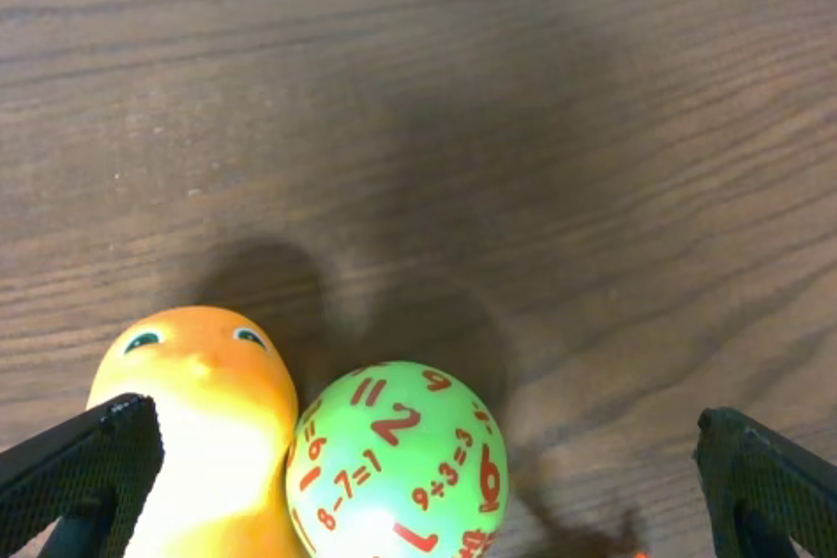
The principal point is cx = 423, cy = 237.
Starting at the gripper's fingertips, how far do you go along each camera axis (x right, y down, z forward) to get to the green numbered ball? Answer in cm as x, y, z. (-0.7, 2.6, 5.0)
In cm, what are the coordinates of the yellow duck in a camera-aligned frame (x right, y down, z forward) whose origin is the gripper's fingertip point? (-6.2, -0.2, 6.1)
